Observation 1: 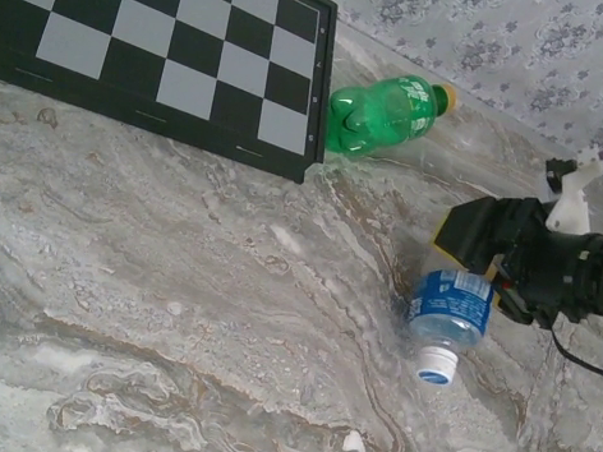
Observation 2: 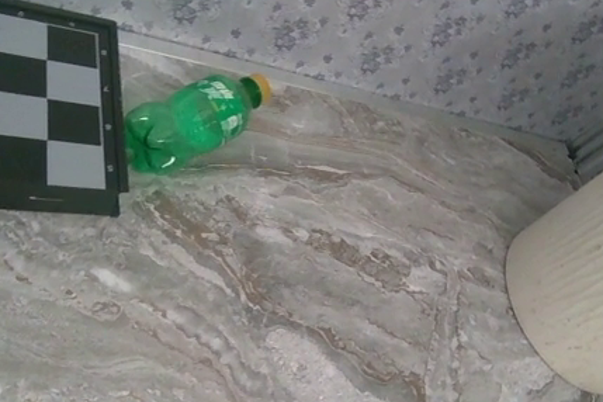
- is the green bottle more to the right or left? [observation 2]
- Left.
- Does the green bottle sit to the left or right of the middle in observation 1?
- Right.
